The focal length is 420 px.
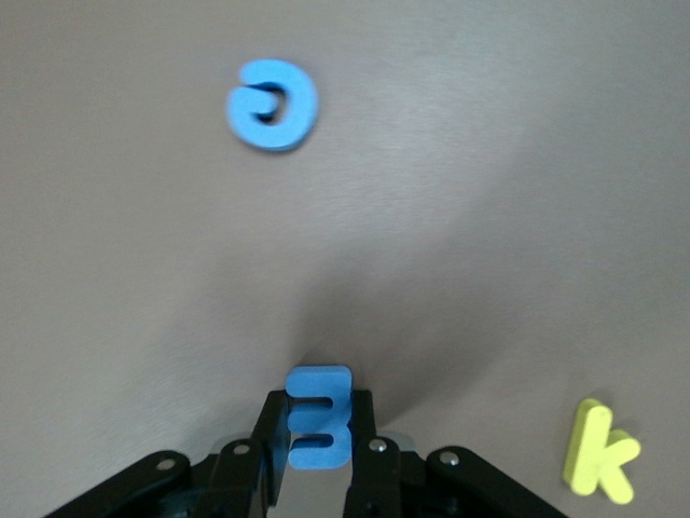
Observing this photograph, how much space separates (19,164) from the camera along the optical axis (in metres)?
0.166

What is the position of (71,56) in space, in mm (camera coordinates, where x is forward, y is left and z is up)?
(162, 108, 80)

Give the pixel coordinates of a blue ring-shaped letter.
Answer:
(273, 103)

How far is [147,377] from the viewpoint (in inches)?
6.58

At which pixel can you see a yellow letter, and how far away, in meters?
(598, 450), 0.149 meters

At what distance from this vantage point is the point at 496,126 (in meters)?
0.152

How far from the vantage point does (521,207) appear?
0.503 feet

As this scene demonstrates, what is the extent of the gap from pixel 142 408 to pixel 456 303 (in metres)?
0.132

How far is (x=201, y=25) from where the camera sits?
0.157 m

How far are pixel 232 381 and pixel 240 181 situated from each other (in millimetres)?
78

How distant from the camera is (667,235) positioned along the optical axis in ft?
0.493

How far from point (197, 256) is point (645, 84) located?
6.95 inches

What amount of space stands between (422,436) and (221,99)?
0.151 metres

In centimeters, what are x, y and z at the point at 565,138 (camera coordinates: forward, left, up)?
(15.1, -7.9, 4.4)

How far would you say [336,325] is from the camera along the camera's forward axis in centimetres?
16.1

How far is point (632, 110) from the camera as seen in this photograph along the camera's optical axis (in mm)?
148
